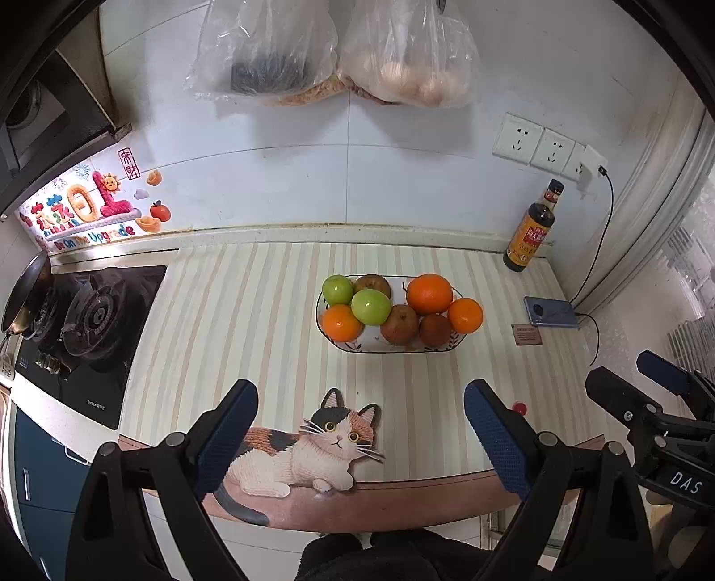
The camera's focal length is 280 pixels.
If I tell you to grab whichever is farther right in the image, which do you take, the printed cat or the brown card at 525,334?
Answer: the brown card
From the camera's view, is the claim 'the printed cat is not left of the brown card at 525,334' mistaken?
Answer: yes
